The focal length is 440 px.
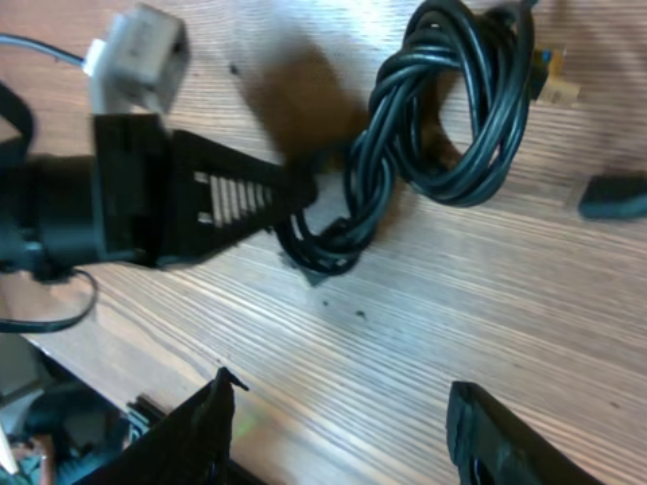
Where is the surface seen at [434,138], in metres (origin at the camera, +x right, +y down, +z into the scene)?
(0.058, -0.054, 0.225)

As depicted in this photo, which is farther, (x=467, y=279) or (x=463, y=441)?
(x=467, y=279)

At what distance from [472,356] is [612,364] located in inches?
2.84

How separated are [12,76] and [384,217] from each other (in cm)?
47.0

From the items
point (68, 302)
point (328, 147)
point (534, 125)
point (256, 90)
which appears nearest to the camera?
point (534, 125)

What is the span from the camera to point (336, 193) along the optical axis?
0.903 ft

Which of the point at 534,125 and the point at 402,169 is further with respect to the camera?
the point at 402,169

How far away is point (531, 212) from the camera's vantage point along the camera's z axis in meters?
0.207

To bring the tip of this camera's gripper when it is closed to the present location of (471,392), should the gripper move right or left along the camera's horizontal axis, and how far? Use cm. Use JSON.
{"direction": "right", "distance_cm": 2.4}

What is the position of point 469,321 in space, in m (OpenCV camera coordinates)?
(0.084, 0.045, 0.247)

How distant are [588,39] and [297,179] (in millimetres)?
151

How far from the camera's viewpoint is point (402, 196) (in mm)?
247

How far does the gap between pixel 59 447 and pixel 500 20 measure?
8.461 ft

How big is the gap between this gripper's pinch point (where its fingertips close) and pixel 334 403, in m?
0.265

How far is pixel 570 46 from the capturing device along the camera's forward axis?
0.176 m

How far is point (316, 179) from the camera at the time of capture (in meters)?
0.282

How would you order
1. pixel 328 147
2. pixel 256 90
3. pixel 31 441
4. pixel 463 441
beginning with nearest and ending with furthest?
1. pixel 463 441
2. pixel 328 147
3. pixel 256 90
4. pixel 31 441

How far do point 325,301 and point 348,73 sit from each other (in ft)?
0.502

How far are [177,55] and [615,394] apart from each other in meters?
0.288

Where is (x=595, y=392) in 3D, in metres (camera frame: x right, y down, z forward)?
(0.140, 0.077, 0.216)

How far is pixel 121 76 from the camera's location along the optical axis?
217 millimetres

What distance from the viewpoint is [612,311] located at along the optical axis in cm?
19.9

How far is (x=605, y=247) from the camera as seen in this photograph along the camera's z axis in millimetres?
192

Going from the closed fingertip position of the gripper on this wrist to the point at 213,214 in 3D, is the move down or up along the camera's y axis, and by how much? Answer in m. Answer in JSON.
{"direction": "up", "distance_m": 0.049}

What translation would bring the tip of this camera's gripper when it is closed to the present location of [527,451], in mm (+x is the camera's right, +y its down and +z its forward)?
(25, -4, -33)

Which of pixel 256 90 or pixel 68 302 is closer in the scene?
pixel 256 90

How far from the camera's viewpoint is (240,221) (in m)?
0.229
